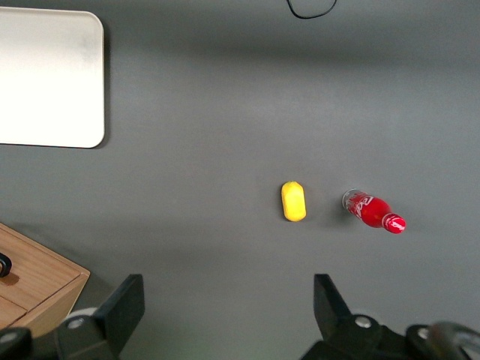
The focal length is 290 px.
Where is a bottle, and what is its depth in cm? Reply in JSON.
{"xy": [370, 209], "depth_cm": 48.4}
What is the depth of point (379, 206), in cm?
47.7
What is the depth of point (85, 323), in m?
0.096
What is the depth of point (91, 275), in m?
0.638
